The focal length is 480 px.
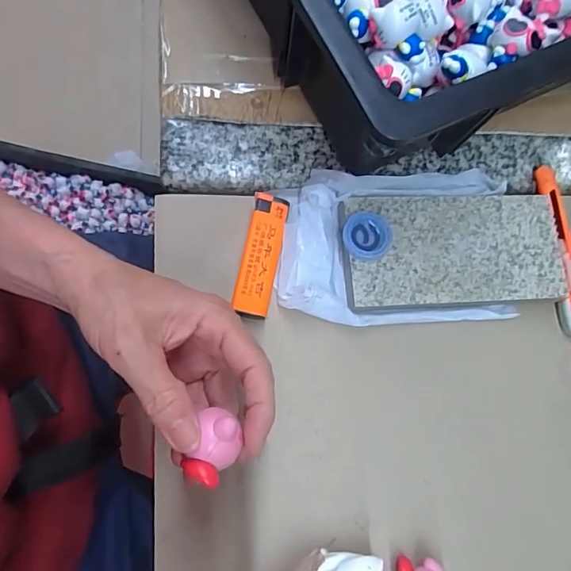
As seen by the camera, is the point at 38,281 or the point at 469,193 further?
the point at 469,193

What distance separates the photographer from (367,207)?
318mm

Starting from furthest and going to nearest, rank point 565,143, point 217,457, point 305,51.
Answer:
1. point 565,143
2. point 305,51
3. point 217,457

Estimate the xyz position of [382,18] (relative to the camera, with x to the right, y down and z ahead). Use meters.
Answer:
(0.050, -0.139, 0.248)

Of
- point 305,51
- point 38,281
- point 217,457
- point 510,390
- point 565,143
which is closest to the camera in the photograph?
point 217,457

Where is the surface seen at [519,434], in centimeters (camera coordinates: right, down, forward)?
(15.3, 9.8, 31.3)

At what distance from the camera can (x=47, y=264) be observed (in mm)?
255

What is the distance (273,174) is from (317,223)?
4.7 cm

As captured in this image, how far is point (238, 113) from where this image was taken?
327 millimetres

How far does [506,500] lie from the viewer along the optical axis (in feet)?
0.983

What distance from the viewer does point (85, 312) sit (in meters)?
0.235

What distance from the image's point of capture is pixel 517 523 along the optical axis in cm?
29.7

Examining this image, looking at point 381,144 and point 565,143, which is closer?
point 381,144

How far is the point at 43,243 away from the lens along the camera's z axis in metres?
0.258

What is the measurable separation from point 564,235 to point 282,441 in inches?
9.65

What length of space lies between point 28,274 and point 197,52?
0.622ft

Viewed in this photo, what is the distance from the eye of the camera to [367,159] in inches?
13.44

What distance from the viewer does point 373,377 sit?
31.0 centimetres

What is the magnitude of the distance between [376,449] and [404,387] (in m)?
0.044

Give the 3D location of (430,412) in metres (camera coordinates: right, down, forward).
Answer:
(0.094, 0.083, 0.310)

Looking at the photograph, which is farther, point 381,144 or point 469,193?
point 469,193

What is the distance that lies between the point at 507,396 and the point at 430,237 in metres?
0.118

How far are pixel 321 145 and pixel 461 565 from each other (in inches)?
11.12
